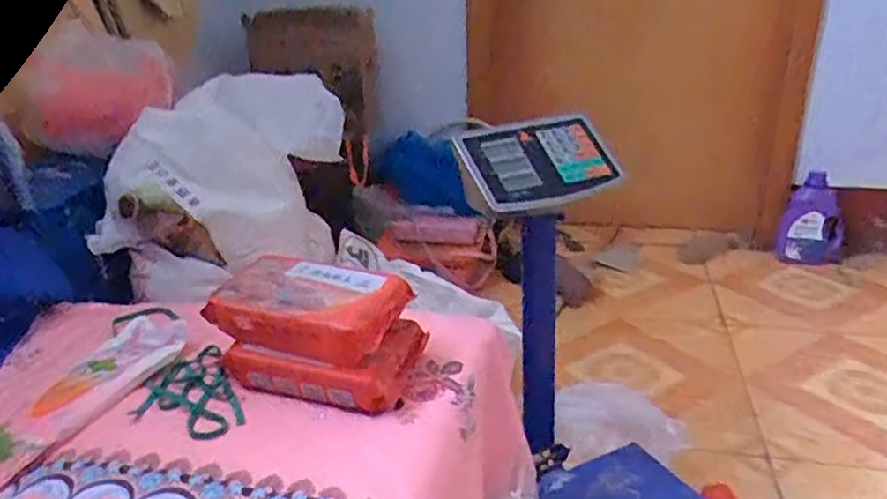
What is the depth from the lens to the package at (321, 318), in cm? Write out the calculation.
Opposite edges: (209, 296), (392, 326)
Physical size across the view ~ 19.6 cm
Size in the image = sqrt((392 - 209)**2 + (326 - 296)**2) = 185 px
Focal length ~ 700 px
Depth = focal length * physical size / size in the image = 700 * 19.6 / 185 = 74.2 cm
